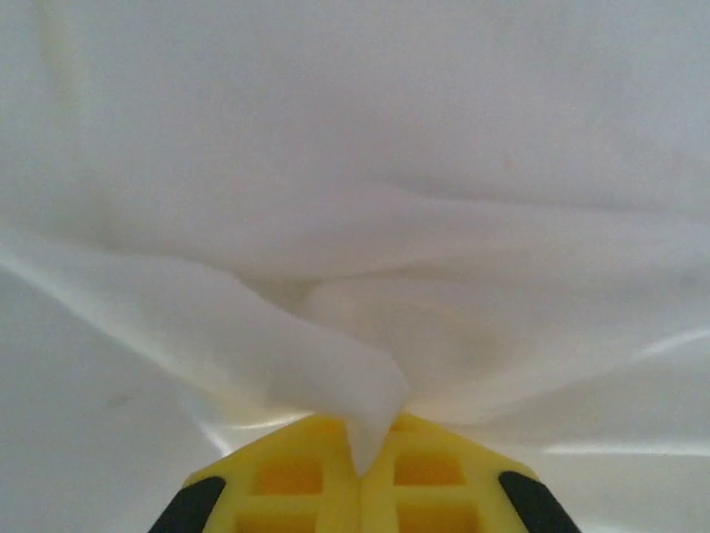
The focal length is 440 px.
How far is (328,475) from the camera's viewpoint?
6.5 centimetres

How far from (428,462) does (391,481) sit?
0.038 ft

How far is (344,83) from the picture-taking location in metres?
0.091

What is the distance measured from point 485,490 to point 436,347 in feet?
0.168

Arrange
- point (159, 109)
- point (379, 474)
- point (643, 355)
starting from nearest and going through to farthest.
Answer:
point (379, 474) → point (159, 109) → point (643, 355)

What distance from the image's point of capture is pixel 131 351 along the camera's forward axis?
0.357ft

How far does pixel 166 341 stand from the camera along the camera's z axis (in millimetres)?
107

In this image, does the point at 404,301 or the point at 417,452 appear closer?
the point at 417,452

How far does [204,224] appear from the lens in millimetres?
99

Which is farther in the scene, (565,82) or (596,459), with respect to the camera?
(596,459)

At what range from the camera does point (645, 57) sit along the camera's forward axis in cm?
9.3

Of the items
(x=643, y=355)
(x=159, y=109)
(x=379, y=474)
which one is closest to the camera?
(x=379, y=474)

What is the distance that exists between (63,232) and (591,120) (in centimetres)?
12.2

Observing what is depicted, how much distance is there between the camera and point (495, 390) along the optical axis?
4.44 inches

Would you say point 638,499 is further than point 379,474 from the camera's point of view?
Yes

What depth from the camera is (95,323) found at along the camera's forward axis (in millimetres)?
106

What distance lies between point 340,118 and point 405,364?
2.40 inches

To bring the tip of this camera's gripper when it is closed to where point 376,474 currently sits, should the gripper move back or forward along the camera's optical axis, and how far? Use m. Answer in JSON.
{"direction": "back", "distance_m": 0.030}

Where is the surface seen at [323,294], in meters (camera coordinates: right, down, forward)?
(-0.008, 0.007, 0.106)

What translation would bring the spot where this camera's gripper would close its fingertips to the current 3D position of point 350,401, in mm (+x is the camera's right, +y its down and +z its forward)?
(-3, -5, 2)

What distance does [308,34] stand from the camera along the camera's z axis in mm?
88

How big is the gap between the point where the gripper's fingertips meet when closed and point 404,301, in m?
0.031

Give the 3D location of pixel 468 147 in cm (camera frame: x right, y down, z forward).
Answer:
(2.5, -2.6, 9.7)

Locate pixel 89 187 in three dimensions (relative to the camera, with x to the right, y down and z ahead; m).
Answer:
(-0.059, -0.017, 0.095)

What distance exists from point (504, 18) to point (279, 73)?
48 millimetres

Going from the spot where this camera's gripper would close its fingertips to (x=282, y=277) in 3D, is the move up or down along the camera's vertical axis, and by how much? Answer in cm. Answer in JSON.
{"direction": "up", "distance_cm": 3.2}

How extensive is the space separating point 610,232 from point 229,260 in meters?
0.092
